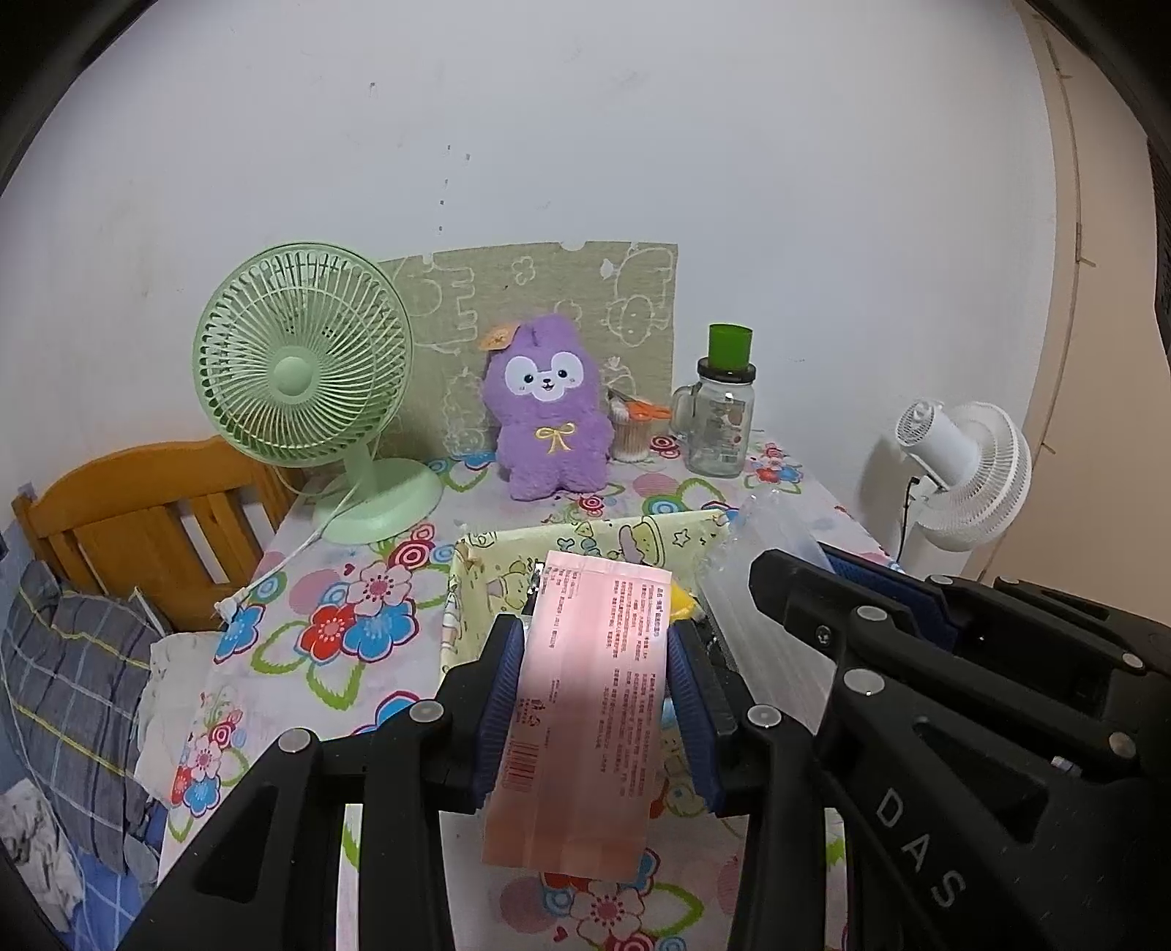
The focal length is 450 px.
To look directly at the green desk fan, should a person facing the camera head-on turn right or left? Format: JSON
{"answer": "right"}
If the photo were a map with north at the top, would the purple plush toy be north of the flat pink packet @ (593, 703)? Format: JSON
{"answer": "yes"}
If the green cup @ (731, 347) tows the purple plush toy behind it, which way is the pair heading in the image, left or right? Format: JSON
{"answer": "right"}
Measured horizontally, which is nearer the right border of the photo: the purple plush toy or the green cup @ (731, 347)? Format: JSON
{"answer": "the green cup"}
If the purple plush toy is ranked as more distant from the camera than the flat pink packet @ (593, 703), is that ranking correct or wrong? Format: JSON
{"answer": "correct"}
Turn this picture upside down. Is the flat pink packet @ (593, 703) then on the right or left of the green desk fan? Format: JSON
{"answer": "left"}
